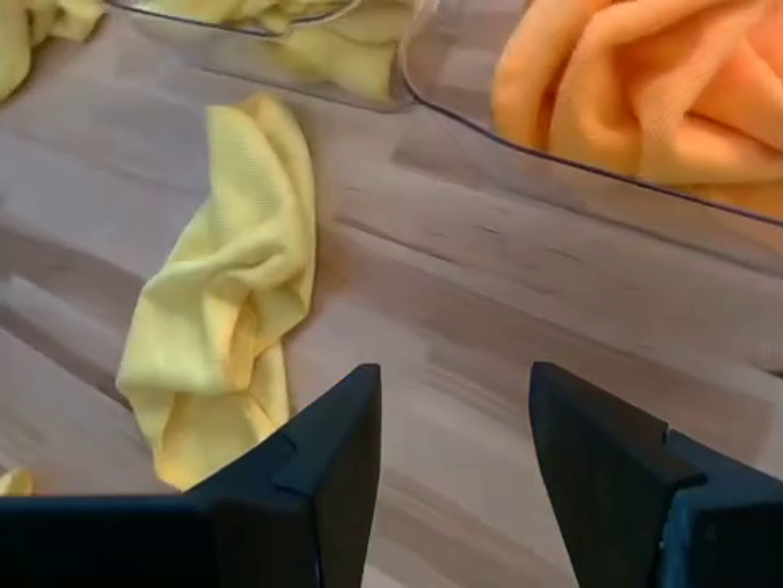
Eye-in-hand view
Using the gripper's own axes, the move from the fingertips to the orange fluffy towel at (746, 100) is 0.120 meters right, 0.055 meters up and 0.124 meters forward.
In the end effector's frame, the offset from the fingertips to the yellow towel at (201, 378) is 0.140 meters left, 0.105 meters down and 0.187 meters forward.
